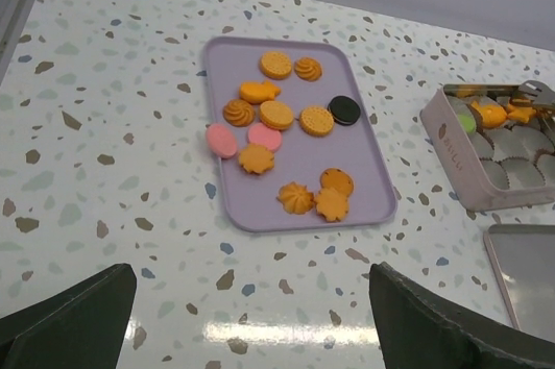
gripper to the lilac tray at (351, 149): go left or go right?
right
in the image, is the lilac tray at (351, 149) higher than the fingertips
yes
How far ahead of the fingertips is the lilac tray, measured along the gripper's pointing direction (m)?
0.342 m
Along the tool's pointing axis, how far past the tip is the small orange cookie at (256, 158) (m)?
0.286 m
